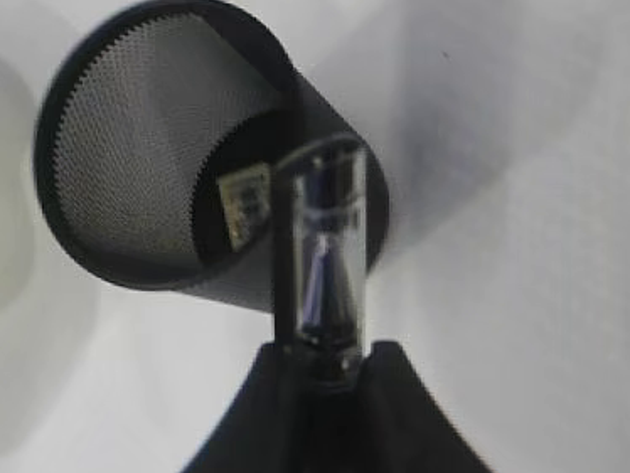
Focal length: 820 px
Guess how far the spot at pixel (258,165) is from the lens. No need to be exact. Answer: 12 in
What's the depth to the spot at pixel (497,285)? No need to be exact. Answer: 11 in
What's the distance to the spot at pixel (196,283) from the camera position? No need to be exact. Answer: 9 in
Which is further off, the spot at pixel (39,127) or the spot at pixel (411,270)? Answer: The spot at pixel (411,270)
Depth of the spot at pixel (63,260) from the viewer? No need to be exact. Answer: 14 in
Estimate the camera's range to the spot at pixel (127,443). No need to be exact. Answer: 13 in
